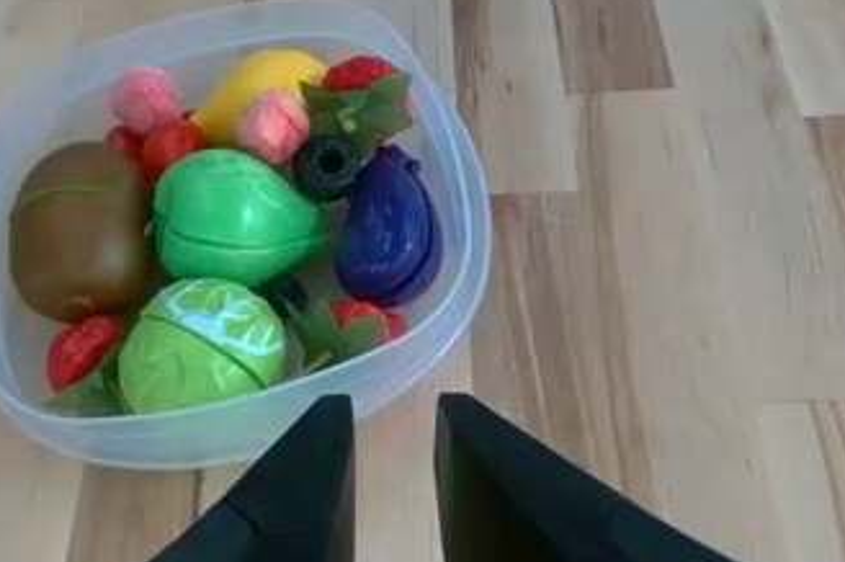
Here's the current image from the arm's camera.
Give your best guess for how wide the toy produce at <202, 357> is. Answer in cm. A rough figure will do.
approximately 5 cm

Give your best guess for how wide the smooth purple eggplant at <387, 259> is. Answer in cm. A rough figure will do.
approximately 3 cm

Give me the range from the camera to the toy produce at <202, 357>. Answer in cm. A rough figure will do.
approximately 25 cm

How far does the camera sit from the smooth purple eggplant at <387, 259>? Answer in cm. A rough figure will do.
approximately 28 cm

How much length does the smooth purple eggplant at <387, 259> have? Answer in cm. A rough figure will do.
approximately 5 cm

